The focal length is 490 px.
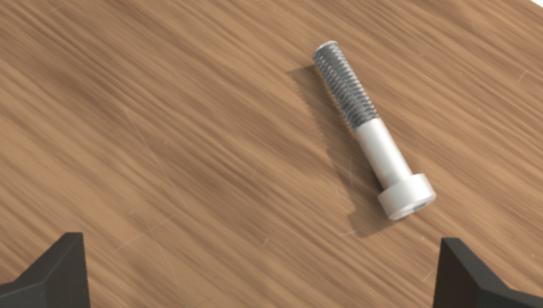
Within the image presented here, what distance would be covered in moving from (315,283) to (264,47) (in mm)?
99

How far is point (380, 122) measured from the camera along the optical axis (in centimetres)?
18.6

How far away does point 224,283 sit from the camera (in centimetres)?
16.4

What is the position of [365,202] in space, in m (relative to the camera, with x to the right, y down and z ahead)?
(0.035, 0.018, 0.187)

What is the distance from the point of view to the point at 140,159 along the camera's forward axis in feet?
0.58

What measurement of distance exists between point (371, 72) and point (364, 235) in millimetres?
73

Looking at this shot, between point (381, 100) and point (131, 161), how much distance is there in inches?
4.11

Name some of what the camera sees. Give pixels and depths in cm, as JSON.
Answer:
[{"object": "bolt", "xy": [373, 137], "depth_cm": 18.3}]

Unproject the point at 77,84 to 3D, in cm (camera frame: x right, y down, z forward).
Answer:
(-7.3, -2.6, 18.4)

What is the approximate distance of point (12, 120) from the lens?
0.569 feet

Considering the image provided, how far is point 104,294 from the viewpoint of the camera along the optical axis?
155 millimetres

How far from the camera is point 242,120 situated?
0.19 m

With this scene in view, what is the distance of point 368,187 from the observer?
0.19 m

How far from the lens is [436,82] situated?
0.22 meters
